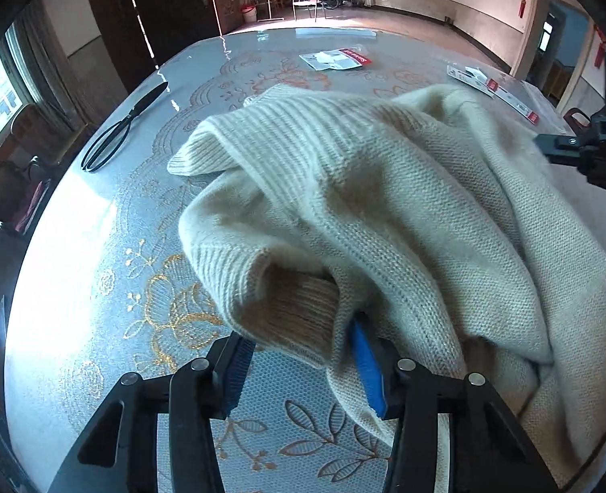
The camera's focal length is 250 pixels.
In terms of distance to the camera, which is greater: the spot at pixel (409,147) or the spot at pixel (130,204)? The spot at pixel (130,204).
How far away from the viewer does the spot at pixel (445,342) sit? 3.3 inches.
Looking at this photo, is the spot at pixel (353,327) farther from the camera than the spot at pixel (392,362)? Yes.
Which is farther out, the spot at pixel (173,250) or the spot at pixel (491,271)? The spot at pixel (173,250).
How far off is the spot at pixel (392,362) from the spot at pixel (445,342)? 1.1 inches.
